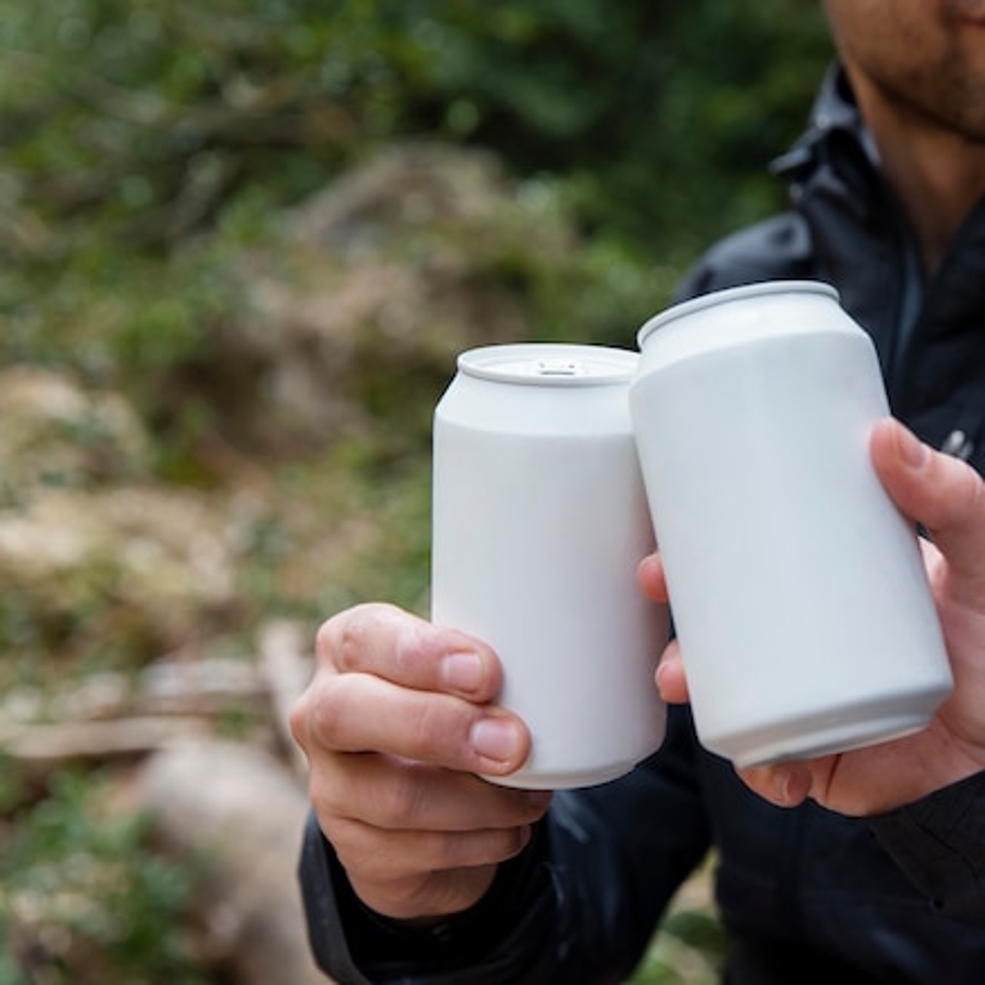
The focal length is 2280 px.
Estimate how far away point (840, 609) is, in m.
0.582
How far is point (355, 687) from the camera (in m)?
0.684
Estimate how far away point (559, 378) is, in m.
0.636
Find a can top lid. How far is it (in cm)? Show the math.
Position in the image: (734, 297)
Edge pixels: (640, 328), (831, 286)
Apparent span = sqrt((831 - 640)^2 + (328 - 286)^2) = 196 px
Physical span: about 5.2 cm
Distance = focal length * physical span / apparent span = 2280 * 5.2 / 196 = 60.5 cm
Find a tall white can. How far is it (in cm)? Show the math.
Position in the image: (784, 528)
Edge pixels: (730, 290), (833, 748)
Apparent span = sqrt((833 - 730)^2 + (748 - 290)^2) = 469 px
Physical span: about 12.1 cm
Distance = focal length * physical span / apparent span = 2280 * 12.1 / 469 = 58.8 cm
